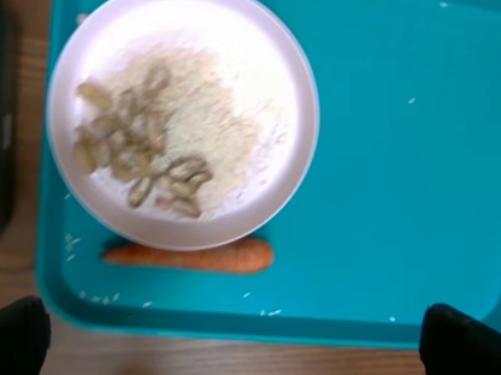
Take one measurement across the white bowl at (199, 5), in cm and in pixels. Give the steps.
True span ≈ 18.7 cm
Edges: (62, 54), (304, 175)
Span in the image = sqrt((304 - 62)^2 + (175 - 54)^2) = 271 px
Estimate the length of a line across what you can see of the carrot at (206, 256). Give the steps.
True span ≈ 12.7 cm
Edges: (102, 256), (272, 256)
Span in the image = 272 - 102 = 170 px
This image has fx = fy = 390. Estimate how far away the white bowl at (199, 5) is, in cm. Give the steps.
Depth = focal length * true span / span in the image = 390 * 18.7 / 271 = 26.9 cm
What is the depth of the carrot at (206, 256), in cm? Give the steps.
Depth = focal length * true span / span in the image = 390 * 12.7 / 170 = 29.1 cm
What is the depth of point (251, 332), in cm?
31.8
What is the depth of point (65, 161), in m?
0.269
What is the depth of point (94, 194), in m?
0.281
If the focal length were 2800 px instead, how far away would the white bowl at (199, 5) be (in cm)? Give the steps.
Depth = focal length * true span / span in the image = 2800 * 18.7 / 271 = 193.2 cm
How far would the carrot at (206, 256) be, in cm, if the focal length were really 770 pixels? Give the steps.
Depth = focal length * true span / span in the image = 770 * 12.7 / 170 = 57.5 cm
